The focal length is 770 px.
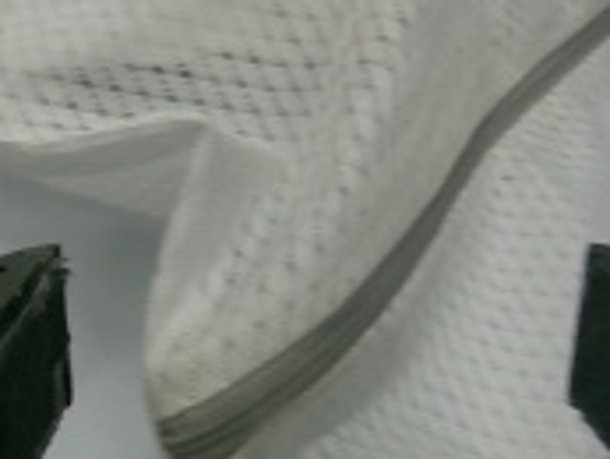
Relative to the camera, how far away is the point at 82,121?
0.210 metres

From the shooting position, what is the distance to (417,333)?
224mm

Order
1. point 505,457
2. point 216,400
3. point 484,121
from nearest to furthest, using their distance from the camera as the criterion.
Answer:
point 216,400 → point 505,457 → point 484,121

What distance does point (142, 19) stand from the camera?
21.1 cm

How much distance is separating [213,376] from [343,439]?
1.99 inches

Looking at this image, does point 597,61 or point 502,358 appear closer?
point 502,358

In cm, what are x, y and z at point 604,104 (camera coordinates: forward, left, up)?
(30.9, -11.8, 4.9)

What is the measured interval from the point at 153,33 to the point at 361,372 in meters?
0.110

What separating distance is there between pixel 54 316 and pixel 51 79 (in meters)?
0.134

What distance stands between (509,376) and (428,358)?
24 mm

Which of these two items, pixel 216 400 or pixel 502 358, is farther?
pixel 502 358

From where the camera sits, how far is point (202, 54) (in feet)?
0.688

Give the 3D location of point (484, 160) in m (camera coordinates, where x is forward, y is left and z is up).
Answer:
(0.274, -0.063, 0.024)

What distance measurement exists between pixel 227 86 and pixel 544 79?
148mm

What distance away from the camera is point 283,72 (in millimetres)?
208

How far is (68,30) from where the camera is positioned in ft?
0.705

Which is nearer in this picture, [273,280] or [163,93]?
[273,280]

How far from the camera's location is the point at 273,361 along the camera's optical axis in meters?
0.174

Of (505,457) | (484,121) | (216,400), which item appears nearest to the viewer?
(216,400)

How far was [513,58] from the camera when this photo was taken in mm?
295

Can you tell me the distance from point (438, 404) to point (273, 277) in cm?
6.9

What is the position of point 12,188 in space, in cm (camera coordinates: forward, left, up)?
(22.5, 8.8, 1.2)

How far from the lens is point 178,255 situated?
0.547 feet
